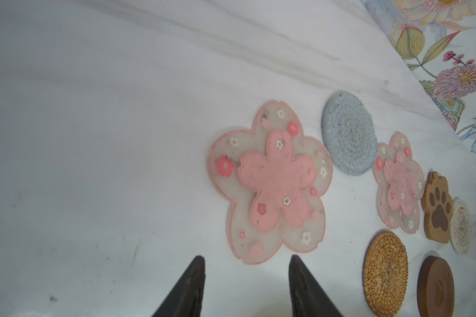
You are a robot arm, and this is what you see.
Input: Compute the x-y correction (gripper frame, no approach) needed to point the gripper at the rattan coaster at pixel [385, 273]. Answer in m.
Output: right 0.194 m, down 0.160 m
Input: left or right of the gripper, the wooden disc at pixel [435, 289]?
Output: right
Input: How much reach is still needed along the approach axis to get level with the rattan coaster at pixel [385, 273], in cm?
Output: ~10.3 cm
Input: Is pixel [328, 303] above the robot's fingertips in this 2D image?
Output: no
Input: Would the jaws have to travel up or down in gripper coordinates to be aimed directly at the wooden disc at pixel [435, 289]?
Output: down
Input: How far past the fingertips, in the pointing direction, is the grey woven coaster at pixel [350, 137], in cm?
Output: ~17.8 cm
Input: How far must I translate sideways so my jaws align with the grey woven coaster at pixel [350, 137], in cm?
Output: right 14.3 cm
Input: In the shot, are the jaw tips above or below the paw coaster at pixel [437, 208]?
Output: below
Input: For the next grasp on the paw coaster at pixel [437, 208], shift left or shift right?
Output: right
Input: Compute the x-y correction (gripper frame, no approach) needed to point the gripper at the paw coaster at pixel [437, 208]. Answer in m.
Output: right 0.357 m, down 0.141 m
